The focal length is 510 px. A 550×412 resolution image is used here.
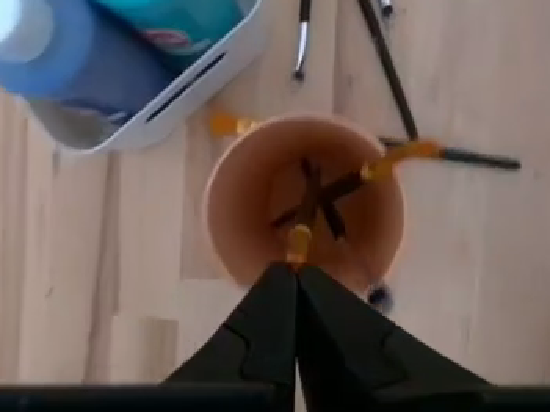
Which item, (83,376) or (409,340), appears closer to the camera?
(409,340)

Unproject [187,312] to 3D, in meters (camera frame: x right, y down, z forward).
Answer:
(-0.058, 0.069, 0.328)

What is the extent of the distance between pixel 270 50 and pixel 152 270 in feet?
0.525

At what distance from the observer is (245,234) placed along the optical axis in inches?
8.85

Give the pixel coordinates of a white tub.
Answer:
(199, 75)

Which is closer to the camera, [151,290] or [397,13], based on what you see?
[397,13]

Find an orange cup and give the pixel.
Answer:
(243, 223)

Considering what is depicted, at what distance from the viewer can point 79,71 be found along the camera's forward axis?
0.189 m

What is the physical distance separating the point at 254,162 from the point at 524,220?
17.4 centimetres

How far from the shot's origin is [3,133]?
340 mm

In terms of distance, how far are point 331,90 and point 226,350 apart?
26.6 centimetres

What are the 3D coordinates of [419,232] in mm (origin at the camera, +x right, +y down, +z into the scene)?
(86, 16, 310)

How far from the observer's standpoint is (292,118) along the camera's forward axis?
7.34 inches

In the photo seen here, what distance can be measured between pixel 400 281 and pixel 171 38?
193mm

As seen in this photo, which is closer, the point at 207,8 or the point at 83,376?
the point at 207,8

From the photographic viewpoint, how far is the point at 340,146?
0.719 ft

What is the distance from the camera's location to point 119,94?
9.05 inches

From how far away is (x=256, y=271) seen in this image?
20.5 centimetres

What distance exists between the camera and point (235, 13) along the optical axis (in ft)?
0.837
